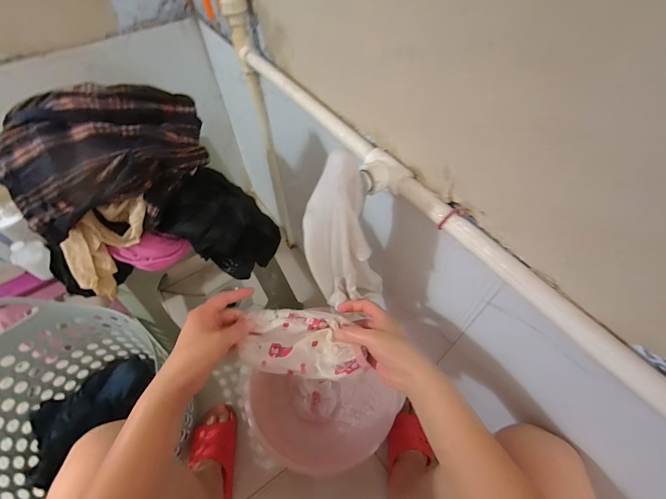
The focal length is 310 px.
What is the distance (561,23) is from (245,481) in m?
1.03

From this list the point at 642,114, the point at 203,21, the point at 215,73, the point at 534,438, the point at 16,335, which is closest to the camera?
the point at 642,114

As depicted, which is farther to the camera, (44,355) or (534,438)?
(44,355)

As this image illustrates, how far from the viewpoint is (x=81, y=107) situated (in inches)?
14.81

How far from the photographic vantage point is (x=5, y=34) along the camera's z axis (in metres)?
0.66

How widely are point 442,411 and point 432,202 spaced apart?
8.99 inches

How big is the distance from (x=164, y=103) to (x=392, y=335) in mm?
421

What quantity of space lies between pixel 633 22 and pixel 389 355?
1.400 ft

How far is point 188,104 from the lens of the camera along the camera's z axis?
0.43m

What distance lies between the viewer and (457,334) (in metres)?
0.48

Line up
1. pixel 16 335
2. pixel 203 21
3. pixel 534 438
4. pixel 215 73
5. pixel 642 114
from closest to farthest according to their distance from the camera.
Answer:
pixel 642 114, pixel 534 438, pixel 16 335, pixel 203 21, pixel 215 73

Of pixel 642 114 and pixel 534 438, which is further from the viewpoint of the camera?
pixel 534 438

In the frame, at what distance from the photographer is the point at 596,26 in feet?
1.13

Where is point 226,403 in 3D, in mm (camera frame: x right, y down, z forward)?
(-291, 423, 861)

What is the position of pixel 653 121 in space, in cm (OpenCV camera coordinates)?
(31.5, -12.6, 30.9)

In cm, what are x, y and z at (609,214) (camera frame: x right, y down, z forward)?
(32.2, -4.1, 36.7)

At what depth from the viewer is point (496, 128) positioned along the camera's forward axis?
1.515 ft

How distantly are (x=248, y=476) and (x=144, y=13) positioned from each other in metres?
1.16

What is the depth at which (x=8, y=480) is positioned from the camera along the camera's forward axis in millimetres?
633

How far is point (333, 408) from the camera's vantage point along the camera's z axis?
32.10 inches

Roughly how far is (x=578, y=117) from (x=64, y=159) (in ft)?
2.00

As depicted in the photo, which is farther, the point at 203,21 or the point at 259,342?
the point at 203,21

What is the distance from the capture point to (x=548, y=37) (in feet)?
1.26
